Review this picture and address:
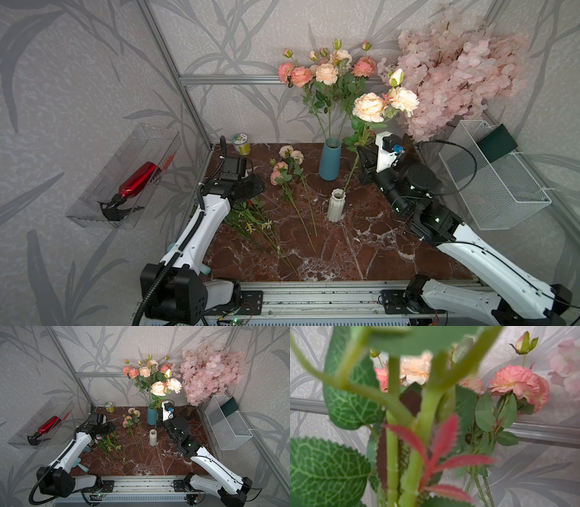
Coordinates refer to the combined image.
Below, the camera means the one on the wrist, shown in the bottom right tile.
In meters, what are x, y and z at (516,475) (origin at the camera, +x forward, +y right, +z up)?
(0.586, 0.202, -0.147)

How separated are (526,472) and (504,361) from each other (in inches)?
10.34

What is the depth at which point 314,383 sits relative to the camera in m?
0.653

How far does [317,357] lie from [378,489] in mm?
684

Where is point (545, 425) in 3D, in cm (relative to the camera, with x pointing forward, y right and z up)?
(52.0, 23.2, -2.4)

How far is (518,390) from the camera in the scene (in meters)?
0.377

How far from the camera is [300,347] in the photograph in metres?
0.633

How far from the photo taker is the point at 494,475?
59.8 centimetres

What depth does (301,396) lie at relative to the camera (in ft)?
2.216

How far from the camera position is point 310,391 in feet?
2.178

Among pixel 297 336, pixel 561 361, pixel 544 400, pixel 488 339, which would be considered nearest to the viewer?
pixel 488 339

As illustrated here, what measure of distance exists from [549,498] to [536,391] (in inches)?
12.80

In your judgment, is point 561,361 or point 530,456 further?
point 530,456

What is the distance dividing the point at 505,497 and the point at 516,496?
2.7cm

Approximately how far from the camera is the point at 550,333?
0.501 metres

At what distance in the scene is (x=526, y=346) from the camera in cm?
43.4

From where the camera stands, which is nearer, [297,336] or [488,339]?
[488,339]
